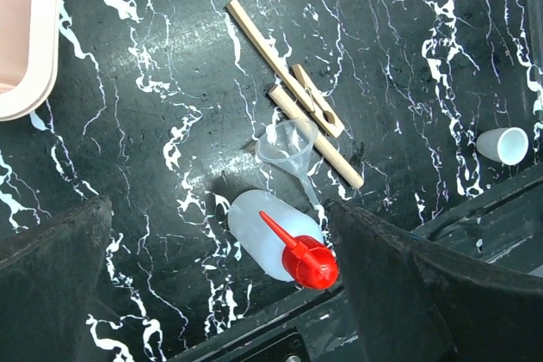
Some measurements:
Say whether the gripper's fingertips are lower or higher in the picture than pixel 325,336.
Higher
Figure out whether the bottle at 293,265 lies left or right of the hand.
right
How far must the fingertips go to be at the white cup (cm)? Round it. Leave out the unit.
44
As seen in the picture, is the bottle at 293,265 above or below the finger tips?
Below
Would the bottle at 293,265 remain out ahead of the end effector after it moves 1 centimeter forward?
Yep
